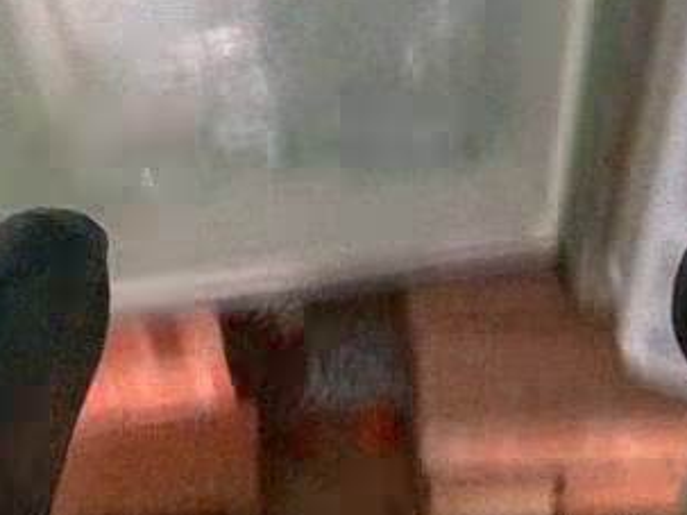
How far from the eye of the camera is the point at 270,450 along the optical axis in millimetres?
825

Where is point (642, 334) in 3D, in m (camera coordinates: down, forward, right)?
(0.043, 0.528, 0.170)

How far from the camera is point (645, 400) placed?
0.641m

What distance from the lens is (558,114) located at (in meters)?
0.594

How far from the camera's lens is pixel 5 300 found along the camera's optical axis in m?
0.076

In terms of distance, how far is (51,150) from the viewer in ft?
2.249

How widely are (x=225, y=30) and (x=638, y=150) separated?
288 millimetres

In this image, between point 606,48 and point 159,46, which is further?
point 159,46

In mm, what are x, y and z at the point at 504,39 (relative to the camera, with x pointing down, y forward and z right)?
(-154, 647, 114)

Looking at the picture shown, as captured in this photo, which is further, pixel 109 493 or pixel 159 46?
pixel 109 493

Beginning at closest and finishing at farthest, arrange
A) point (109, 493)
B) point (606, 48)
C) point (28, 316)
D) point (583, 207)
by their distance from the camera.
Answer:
point (28, 316), point (606, 48), point (583, 207), point (109, 493)

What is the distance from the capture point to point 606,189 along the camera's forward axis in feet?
1.859

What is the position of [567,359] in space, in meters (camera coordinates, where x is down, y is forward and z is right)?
(0.072, 0.665, 0.160)

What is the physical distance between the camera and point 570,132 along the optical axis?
0.596m

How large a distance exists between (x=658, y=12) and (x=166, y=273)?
38.2cm

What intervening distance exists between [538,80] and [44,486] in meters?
0.568

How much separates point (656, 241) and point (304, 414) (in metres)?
0.458

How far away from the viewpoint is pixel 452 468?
66.2 cm

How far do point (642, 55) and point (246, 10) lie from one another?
26.7 cm

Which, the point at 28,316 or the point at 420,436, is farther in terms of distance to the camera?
the point at 420,436

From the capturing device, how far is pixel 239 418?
2.584 feet

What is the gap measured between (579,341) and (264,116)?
0.282 metres

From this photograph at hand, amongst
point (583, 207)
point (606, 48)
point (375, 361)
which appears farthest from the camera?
point (375, 361)
